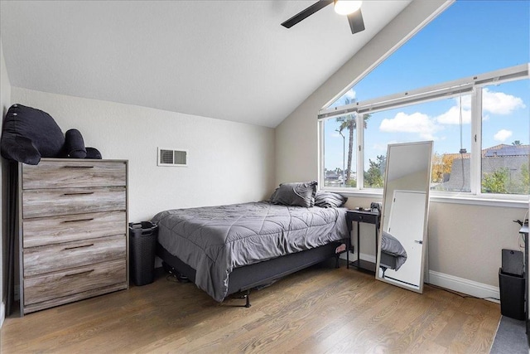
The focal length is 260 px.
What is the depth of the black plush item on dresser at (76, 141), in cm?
243.8
